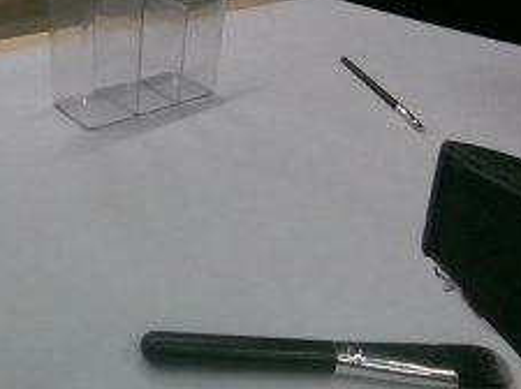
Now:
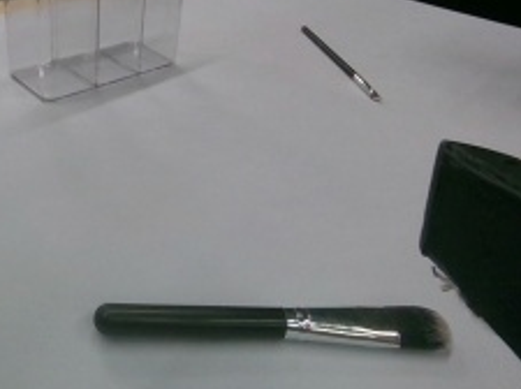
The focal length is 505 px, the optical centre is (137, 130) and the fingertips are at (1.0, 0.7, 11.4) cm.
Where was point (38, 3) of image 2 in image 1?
[82, 34]
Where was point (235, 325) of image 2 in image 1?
[283, 357]
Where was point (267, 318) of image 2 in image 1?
[316, 351]
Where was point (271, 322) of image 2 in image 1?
[320, 355]
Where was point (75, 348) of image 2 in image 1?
[120, 376]
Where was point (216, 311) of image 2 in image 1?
[263, 342]
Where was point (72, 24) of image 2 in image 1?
[115, 54]
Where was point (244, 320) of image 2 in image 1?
[292, 353]
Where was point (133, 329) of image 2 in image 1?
[180, 359]
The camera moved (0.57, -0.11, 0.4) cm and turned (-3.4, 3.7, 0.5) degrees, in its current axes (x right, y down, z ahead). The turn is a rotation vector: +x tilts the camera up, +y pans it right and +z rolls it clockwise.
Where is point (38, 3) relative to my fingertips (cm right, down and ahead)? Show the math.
Match in image 1: (82, 34)
Lens distortion: small
Without the rotation = (82, 34) rotated by (3.4, -3.7, -0.5) degrees = (47, 2)
Shift in x = 47 - 38 = 9 px, too small to triangulate
Depth ~ 31.5 cm
Right of the camera = (x - centre x) * depth / focal length = (38 - 137) * 31.5 / 505 = -6.2 cm
Down from the camera = (y - centre y) * depth / focal length = (3 - 130) * 31.5 / 505 = -7.9 cm
From the fingertips = (right, down, depth) - fingertips = (-6.2, -7.9, 31.5) - (1.0, 0.7, 11.4) = (-7.2, -8.6, 20.1) cm
Is that point where the fingertips would close? no
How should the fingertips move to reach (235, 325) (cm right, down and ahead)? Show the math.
Match in image 1: (283, 357)
Lens distortion: small, but the point shifts too little to triangulate reliably
Depth ~ 19.8 cm
Right of the camera = (x - centre x) * depth / focal length = (235 - 137) * 19.8 / 505 = 3.8 cm
Down from the camera = (y - centre y) * depth / focal length = (325 - 130) * 19.8 / 505 = 7.6 cm
From the fingertips = (right, down, depth) - fingertips = (3.8, 7.6, 19.8) - (1.0, 0.7, 11.4) = (2.8, 6.9, 8.4) cm
Is that point where the fingertips would close? no
